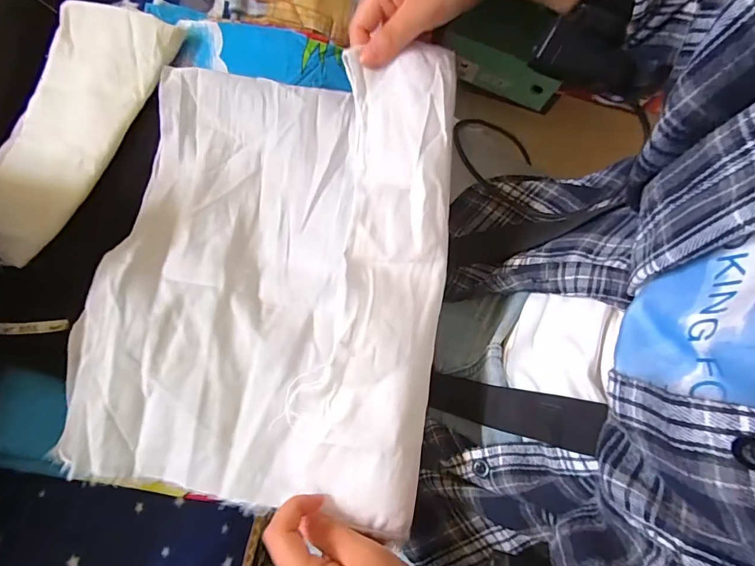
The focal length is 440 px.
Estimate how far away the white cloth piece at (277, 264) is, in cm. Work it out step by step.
Edges: (350, 52), (350, 524)
True size ≈ 36.4 cm
Size in pixels = 524 - 52 = 472 px
Distance from the camera = focal length · true size / size in pixels = 440 · 36.4 / 472 = 33.9 cm
